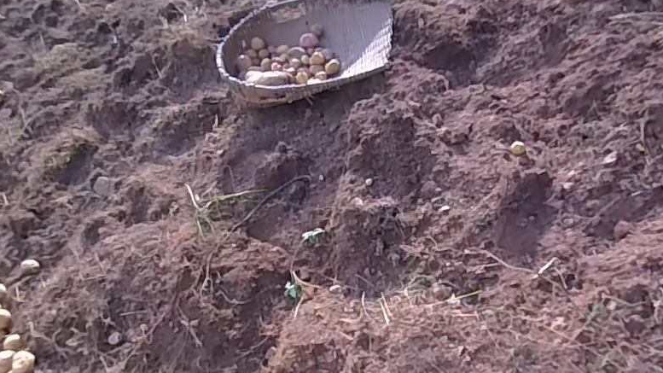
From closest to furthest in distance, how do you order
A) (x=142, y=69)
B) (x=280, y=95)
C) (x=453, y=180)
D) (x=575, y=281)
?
(x=575, y=281) < (x=453, y=180) < (x=280, y=95) < (x=142, y=69)

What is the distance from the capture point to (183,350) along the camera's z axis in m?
1.221

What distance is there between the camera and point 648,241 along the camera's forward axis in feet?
3.056

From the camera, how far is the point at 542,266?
0.993 meters

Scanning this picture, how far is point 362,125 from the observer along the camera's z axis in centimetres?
134.5

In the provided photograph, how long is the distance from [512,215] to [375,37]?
831 millimetres

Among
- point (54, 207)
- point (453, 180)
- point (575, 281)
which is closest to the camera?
point (575, 281)

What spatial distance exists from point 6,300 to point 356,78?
133.9cm

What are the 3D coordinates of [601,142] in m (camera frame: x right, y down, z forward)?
(0.614, -0.100, 1.103)

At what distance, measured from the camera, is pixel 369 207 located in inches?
47.11

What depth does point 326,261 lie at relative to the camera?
1.309 meters

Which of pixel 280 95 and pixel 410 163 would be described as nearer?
pixel 410 163

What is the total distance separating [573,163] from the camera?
1.106 m

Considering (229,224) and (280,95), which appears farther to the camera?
(280,95)

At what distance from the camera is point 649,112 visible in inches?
42.20

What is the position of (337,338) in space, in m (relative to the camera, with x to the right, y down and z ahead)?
(0.013, 0.342, 1.065)

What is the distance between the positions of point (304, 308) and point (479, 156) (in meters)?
0.571

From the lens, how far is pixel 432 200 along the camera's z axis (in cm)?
118.9

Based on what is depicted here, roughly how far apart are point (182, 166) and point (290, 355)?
0.864m

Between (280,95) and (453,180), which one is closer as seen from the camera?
(453,180)

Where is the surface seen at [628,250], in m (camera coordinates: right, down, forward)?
(0.567, 0.123, 0.917)

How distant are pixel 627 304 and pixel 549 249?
0.185 m

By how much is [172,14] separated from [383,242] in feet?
5.805
